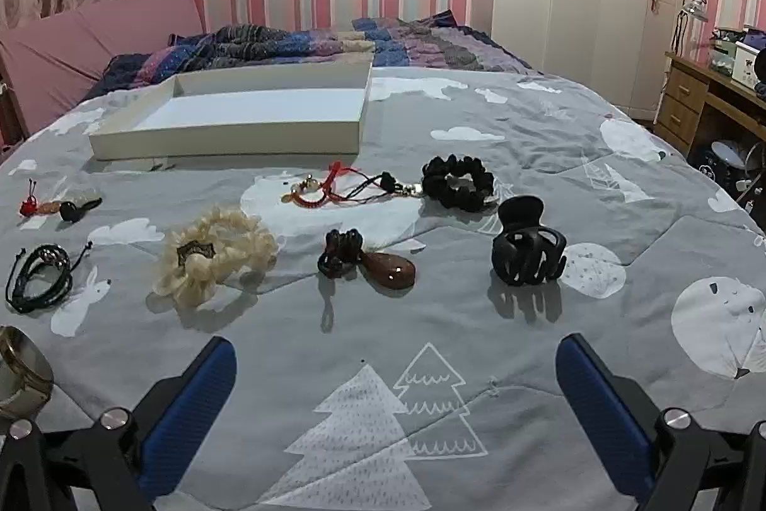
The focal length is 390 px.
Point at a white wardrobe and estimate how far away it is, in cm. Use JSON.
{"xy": [597, 26], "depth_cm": 223.9}
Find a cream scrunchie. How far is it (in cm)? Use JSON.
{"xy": [222, 231], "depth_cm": 24.5}
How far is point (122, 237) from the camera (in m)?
0.26
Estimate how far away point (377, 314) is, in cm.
21.6
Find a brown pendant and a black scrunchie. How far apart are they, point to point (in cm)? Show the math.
Brown pendant: pixel (394, 271), depth ≈ 23.4 cm
Black scrunchie: pixel (464, 197), depth ≈ 29.6 cm
Offset across the image ≈ 7.3 cm
Depth offset = 29.6 - 23.4 = 6.2 cm
Distance = sqrt(offset across the image^2 + depth offset^2) = sqrt(7.3^2 + 6.2^2) = 9.6 cm
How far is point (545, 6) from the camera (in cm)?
218.1
